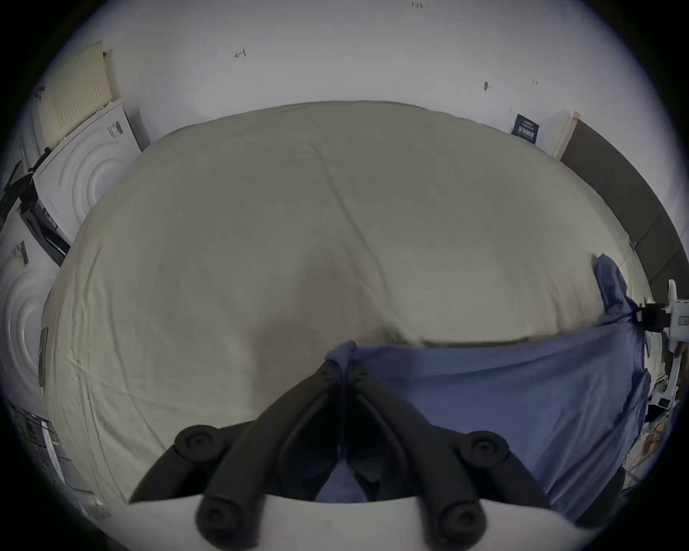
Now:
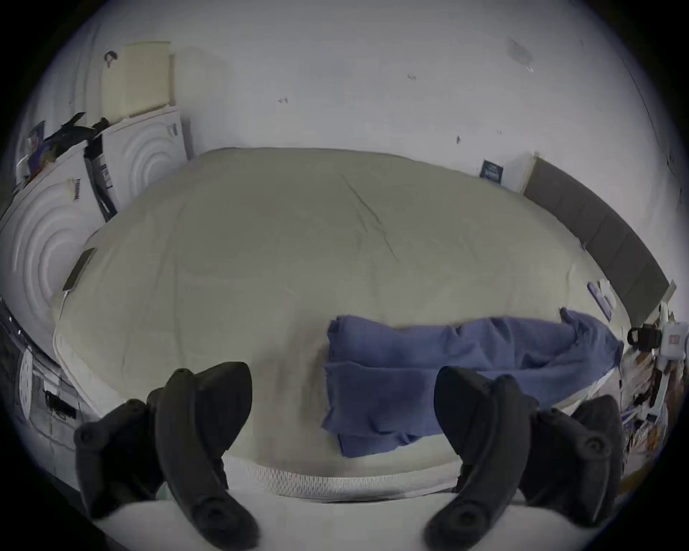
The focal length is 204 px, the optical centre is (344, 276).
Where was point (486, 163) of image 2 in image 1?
[519, 117]
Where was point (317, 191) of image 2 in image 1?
[256, 192]
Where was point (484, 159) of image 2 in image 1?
[518, 113]
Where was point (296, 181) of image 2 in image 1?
[231, 173]
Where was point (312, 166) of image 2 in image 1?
[271, 135]
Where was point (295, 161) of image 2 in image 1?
[249, 131]
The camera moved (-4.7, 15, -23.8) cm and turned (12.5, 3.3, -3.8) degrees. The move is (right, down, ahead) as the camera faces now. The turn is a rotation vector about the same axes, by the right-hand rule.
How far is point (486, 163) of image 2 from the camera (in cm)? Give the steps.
In image 1: (519, 117)
Lens distortion: too large to triangulate
Estimated depth ~ 94.3 cm
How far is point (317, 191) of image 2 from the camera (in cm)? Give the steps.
In image 1: (256, 192)
Lens distortion: too large to triangulate
Estimated depth ~ 47.1 cm
